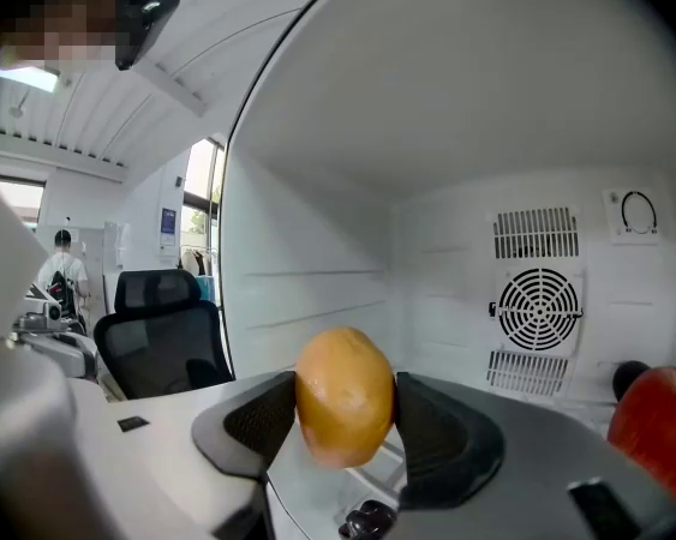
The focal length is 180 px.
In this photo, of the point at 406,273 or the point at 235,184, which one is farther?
the point at 406,273

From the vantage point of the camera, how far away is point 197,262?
2.819 m

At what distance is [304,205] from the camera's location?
6.20 inches

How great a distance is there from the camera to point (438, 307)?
0.192 metres

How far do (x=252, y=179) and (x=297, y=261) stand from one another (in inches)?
2.95

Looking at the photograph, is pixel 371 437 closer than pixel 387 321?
Yes

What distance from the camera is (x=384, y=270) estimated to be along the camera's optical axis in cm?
23.5

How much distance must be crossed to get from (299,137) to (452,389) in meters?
0.173

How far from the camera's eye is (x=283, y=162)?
135mm

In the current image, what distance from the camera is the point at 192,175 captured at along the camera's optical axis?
309.6cm

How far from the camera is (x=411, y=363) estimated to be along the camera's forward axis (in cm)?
21.8

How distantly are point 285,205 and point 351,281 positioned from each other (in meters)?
0.103

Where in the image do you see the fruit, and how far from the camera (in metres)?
[346, 394], 0.075 metres

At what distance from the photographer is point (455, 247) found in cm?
17.8

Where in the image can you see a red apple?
(668, 427)

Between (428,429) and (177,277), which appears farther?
(177,277)

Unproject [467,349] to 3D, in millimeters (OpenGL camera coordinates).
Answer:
(144, -87, -163)

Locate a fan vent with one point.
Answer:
(538, 310)

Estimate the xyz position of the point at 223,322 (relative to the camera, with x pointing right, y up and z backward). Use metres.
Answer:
(-0.087, -0.039, -0.122)

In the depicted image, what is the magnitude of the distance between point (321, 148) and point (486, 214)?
0.554 ft
